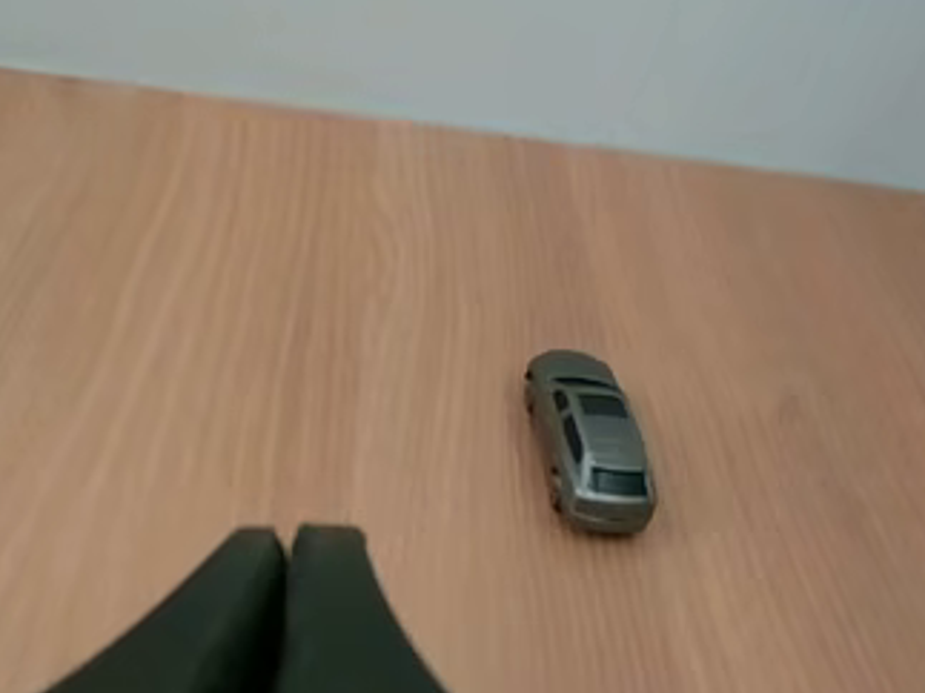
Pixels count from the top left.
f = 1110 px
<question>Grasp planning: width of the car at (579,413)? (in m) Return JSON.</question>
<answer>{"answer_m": 0.026}</answer>
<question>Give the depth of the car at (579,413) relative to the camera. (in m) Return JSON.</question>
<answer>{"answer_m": 0.315}</answer>
